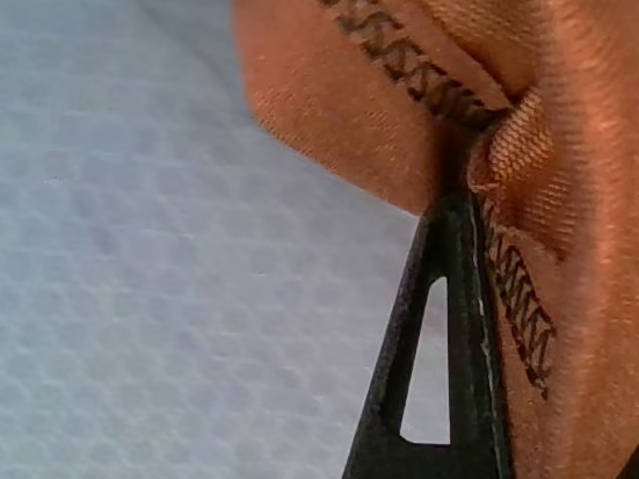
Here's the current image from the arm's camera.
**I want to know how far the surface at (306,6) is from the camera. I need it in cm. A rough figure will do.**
Roughly 12 centimetres.

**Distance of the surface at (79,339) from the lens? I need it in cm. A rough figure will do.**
Roughly 16 centimetres.

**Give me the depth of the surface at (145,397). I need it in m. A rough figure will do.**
Roughly 0.17 metres.

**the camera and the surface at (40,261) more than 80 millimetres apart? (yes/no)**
Yes.

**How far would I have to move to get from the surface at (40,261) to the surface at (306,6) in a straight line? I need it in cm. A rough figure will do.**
Roughly 8 centimetres.

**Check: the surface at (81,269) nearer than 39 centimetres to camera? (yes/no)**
Yes.

